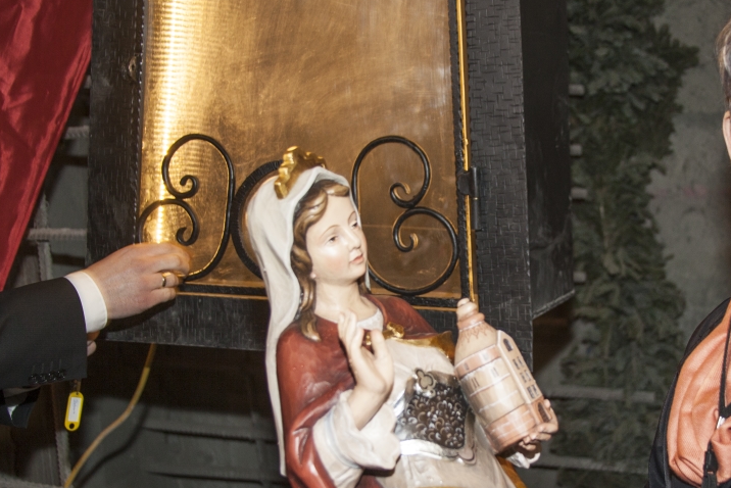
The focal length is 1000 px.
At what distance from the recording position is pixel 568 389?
10.7 feet

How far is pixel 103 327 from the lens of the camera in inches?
81.7

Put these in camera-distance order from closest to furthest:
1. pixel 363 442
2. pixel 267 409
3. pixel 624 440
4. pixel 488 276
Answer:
pixel 363 442 < pixel 488 276 < pixel 624 440 < pixel 267 409

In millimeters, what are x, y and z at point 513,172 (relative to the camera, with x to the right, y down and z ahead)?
(272, -132, 1822)

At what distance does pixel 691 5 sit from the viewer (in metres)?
3.35

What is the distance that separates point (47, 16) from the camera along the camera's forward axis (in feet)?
9.03

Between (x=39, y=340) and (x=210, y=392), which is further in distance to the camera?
(x=210, y=392)

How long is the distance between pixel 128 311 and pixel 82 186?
178 cm

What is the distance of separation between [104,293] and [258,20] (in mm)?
623

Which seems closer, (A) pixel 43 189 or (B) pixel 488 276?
(B) pixel 488 276

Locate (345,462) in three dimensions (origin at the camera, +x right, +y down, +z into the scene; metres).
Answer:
(-0.02, 0.27, 1.24)

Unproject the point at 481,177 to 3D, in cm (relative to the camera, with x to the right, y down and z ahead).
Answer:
(22, -12, 184)

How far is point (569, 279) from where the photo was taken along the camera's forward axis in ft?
6.82

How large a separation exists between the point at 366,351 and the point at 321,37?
94 centimetres

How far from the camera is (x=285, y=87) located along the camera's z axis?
2.05 meters

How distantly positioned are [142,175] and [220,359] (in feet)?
6.16

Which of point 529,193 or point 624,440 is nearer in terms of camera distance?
point 529,193

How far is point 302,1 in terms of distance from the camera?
80.5 inches

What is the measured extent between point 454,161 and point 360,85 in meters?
0.26

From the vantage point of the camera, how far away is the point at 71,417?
7.75ft

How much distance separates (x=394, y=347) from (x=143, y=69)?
104cm

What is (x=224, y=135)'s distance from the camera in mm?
2087

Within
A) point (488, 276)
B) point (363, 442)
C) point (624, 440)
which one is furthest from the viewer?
point (624, 440)
